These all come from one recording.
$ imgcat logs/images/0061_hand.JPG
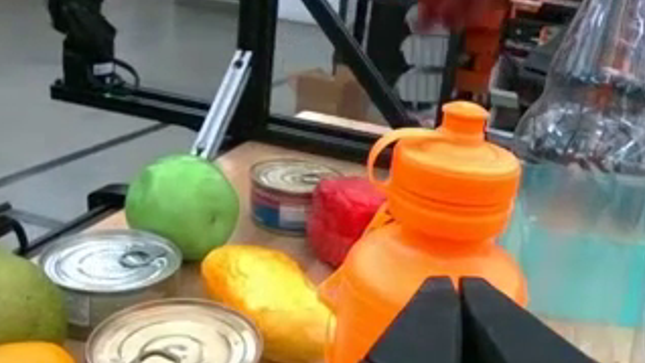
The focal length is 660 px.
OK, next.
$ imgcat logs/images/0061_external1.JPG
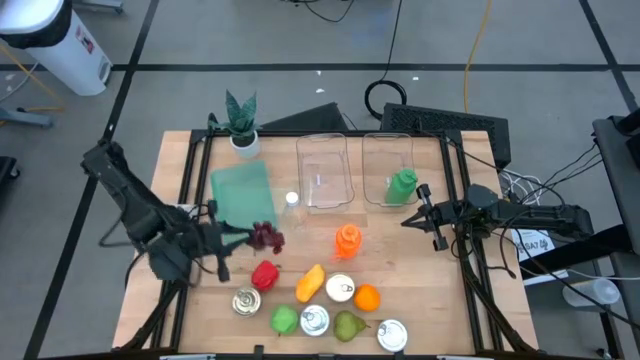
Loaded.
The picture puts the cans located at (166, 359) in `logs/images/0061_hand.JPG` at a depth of 13 in.
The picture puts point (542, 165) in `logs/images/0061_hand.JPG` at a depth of 14 in.
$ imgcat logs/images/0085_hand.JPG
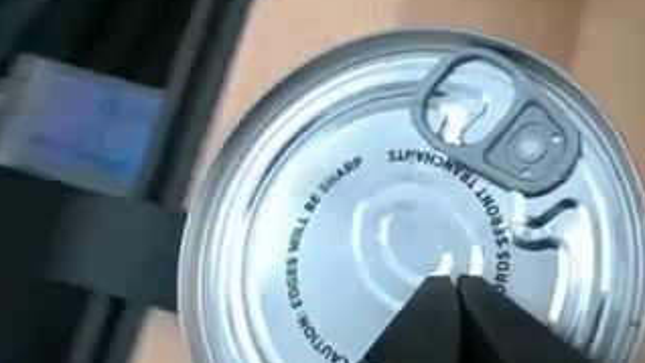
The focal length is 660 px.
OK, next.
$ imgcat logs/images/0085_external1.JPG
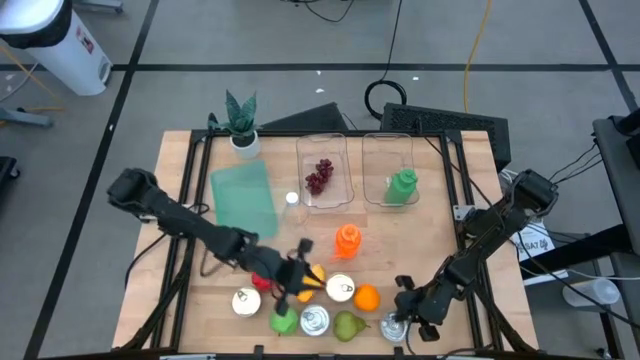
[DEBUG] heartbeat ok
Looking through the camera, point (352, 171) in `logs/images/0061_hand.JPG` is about 29 in away.
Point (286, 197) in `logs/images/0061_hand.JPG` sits 22 in from the camera.
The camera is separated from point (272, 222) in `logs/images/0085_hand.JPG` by 5 in.
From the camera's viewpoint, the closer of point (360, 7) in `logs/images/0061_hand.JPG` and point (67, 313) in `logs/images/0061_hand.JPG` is point (67, 313) in `logs/images/0061_hand.JPG`.
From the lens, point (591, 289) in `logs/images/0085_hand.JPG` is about 4 in away.
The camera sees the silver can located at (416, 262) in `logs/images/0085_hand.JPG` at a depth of 5 in.
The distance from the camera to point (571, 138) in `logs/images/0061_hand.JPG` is 14 in.
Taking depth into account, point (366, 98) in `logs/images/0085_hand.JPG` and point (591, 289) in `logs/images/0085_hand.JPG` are 2 in apart.
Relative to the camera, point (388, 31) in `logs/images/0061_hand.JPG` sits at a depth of 137 in.
